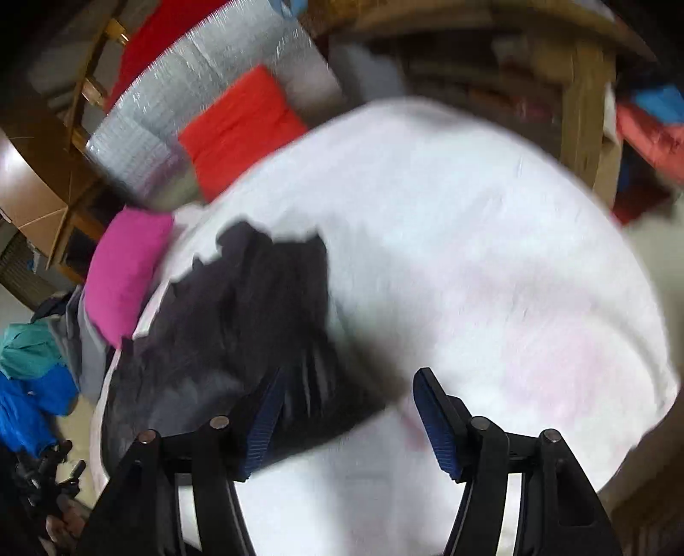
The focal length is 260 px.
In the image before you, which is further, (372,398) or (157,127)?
(157,127)

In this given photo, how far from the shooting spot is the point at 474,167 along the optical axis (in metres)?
0.262

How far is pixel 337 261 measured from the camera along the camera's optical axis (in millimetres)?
279

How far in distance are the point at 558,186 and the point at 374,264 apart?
0.234 meters

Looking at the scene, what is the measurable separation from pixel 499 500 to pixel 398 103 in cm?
63.5

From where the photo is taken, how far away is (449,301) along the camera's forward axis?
19.9 centimetres

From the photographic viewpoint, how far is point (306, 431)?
174 millimetres

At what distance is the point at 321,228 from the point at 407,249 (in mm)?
125

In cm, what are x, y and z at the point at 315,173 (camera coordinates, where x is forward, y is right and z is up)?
(40.6, -5.2, 21.4)

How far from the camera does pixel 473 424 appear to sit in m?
0.071

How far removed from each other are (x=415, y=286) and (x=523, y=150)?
0.256m

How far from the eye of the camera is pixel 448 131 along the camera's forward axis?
319 mm

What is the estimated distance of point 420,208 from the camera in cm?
26.4

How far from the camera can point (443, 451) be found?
0.074m

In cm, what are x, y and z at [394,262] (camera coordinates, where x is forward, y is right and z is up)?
(24.3, 4.6, 3.6)

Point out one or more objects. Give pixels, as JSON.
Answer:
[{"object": "black denim garment", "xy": [239, 325]}]

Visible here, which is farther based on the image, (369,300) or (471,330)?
(369,300)

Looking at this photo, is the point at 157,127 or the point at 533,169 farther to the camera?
the point at 157,127
